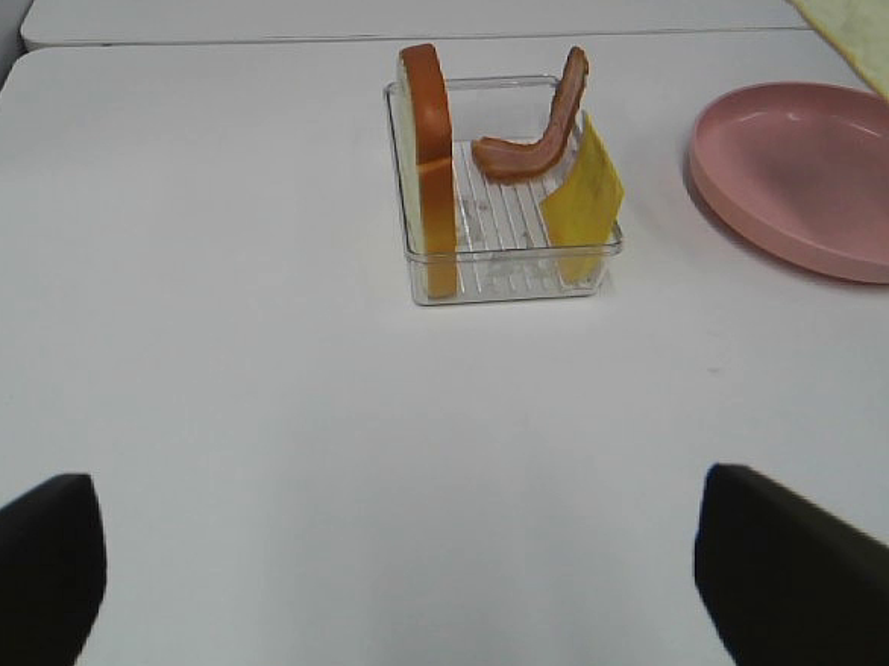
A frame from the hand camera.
### How far away from the viewer does the yellow cheese slice located at (580, 210) sit? Reply in plain English.
From the viewpoint of this photo, the yellow cheese slice located at (580, 210) is 49.9 centimetres away.

### How far left or right of the fingertips is the yellow cheese slice located at (580, 210)? Reply in plain English.
Measured sideways from the fingers, the position of the yellow cheese slice located at (580, 210) is 12.5 centimetres right.

